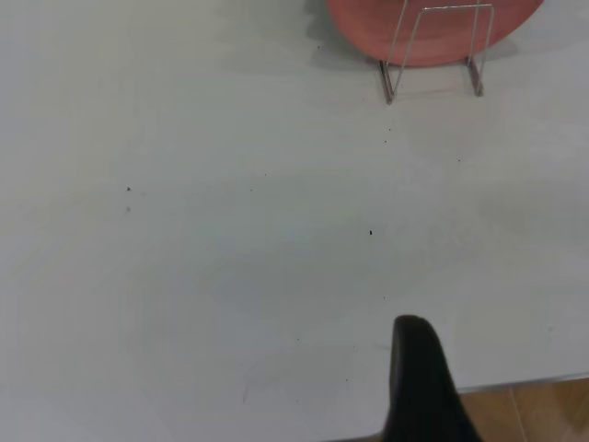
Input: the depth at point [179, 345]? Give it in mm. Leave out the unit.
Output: 431
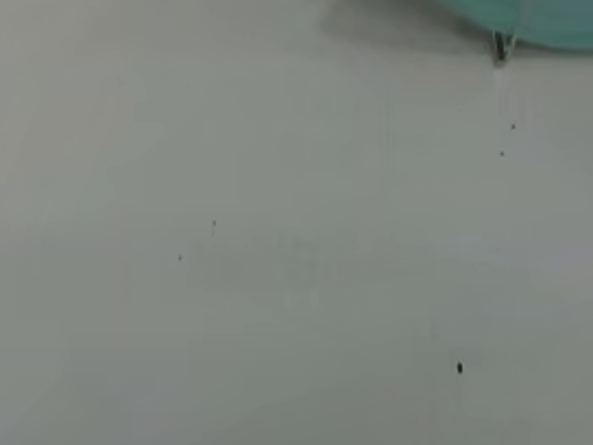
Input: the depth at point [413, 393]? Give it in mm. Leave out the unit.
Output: 461
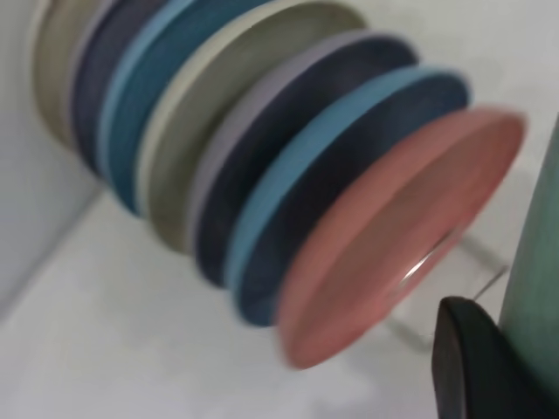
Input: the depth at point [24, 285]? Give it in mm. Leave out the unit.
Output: 524
